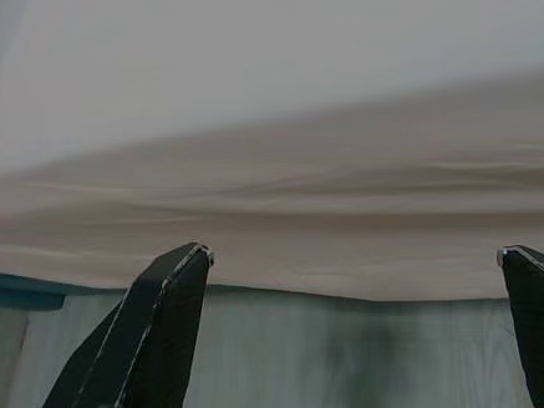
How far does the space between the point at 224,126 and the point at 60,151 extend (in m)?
0.126

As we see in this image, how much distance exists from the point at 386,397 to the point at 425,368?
56 millimetres

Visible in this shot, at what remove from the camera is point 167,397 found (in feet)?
0.276

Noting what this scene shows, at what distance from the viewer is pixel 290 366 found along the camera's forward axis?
25.60 inches

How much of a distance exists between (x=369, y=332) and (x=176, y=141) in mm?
418

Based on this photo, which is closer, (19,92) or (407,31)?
(407,31)

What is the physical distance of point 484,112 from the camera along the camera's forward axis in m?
0.198

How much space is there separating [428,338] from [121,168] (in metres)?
0.412

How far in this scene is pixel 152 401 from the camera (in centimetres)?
7.8

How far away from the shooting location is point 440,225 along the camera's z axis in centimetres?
26.8

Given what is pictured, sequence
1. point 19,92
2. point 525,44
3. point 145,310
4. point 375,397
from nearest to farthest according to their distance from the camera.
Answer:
point 145,310
point 525,44
point 19,92
point 375,397

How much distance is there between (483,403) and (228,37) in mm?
458

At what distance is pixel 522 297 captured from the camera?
97mm

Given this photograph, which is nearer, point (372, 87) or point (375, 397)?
point (372, 87)

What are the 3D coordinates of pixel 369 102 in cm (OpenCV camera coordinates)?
(4.3, -4.4, 21.8)

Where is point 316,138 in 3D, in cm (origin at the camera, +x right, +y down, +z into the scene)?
(2.2, -3.1, 24.0)

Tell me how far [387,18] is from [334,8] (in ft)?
0.102

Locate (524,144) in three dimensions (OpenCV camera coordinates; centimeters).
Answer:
(10.5, -2.5, 20.1)

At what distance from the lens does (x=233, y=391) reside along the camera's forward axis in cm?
68.0

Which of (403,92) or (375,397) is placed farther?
(375,397)

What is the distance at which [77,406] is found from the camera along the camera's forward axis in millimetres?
69

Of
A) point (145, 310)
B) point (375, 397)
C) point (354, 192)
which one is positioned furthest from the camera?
point (375, 397)

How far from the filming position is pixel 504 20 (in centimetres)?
18.9
